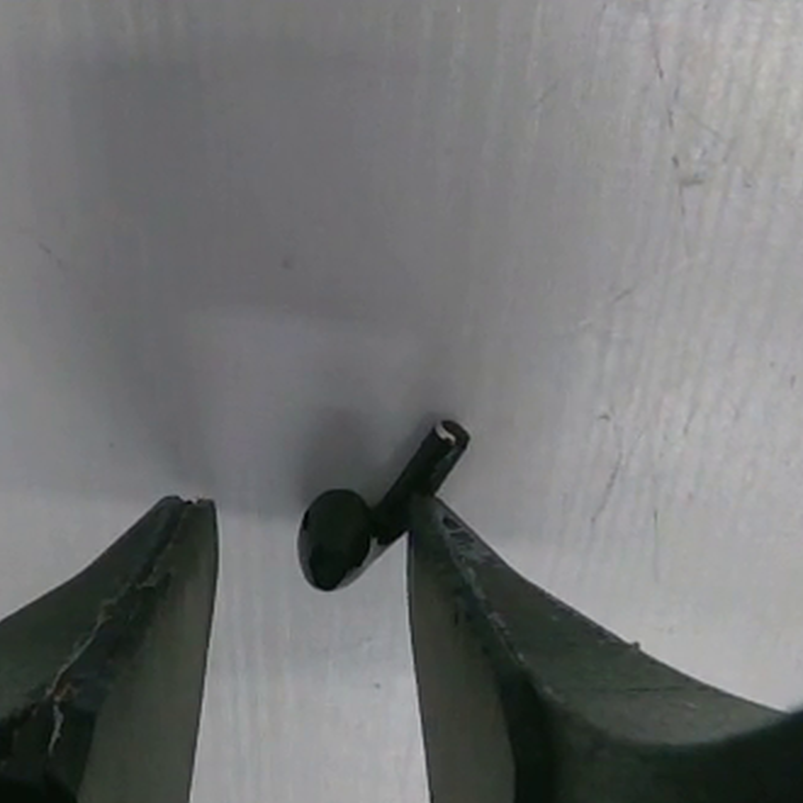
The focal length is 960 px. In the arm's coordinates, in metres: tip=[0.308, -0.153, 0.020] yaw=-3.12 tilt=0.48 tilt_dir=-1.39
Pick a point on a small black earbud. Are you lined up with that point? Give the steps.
Small black earbud: pixel (344, 531)
Spot straight below the gripper: (307, 506)
Offset right in the image ≈ 0.006 m
Offset up in the image ≈ -0.003 m
Image right, in the arm's axes = (cos(yaw), sin(yaw)) = (cos(-3.12), sin(-3.12)) = (-1.000, -0.022)
Image up, in the arm's axes = (-sin(yaw), cos(yaw)) = (0.022, -1.000)
Move = offset right · image right + offset up · image up = 0.006 · (-1.000, -0.022) + (-0.003) · (0.022, -1.000) = (-0.006, 0.003) m
Target = tip + move = (0.308, -0.153) + (-0.006, 0.003) = (0.302, -0.150) m
Length of the move = √((-0.006)² + 0.003²) = 0.007 m
Lined up (within 0.02 m)? 0.007 < 0.02, so yes
